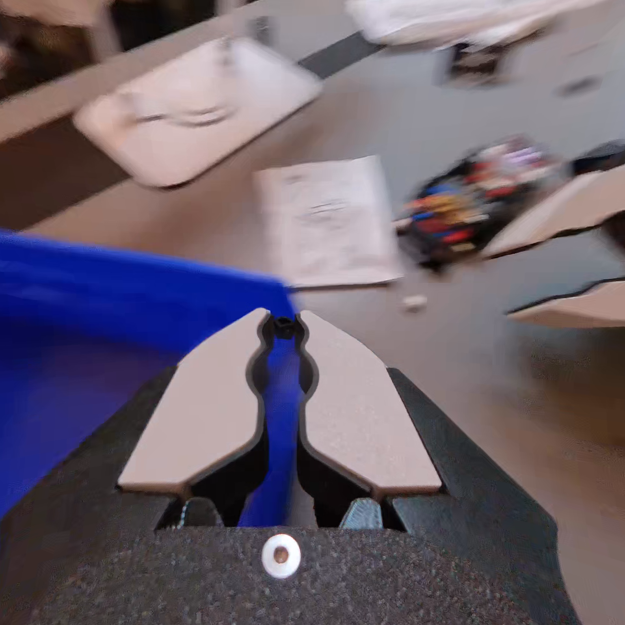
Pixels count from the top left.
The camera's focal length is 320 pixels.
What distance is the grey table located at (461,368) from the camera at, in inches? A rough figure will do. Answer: Around 9 inches
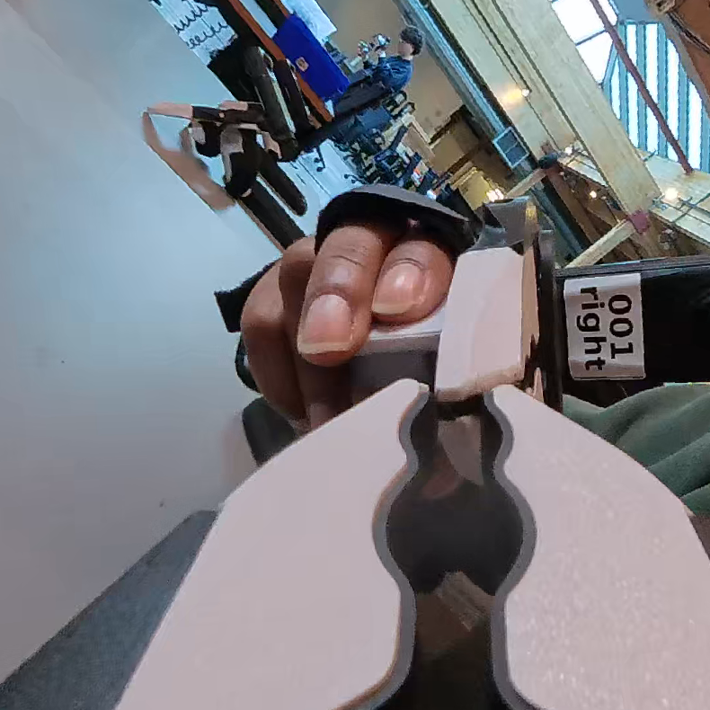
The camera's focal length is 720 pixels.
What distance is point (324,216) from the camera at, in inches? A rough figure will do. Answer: Around 8 inches
